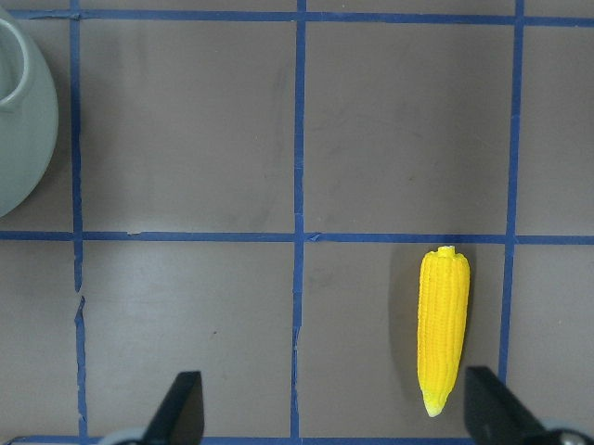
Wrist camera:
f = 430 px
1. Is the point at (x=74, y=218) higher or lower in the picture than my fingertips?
Higher
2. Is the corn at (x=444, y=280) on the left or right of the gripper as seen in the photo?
Right
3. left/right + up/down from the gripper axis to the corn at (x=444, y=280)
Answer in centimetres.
13.3 cm right, then 2.9 cm down
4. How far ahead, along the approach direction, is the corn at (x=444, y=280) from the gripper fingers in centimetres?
Around 27.9 cm
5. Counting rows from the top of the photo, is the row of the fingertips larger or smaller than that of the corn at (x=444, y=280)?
Larger
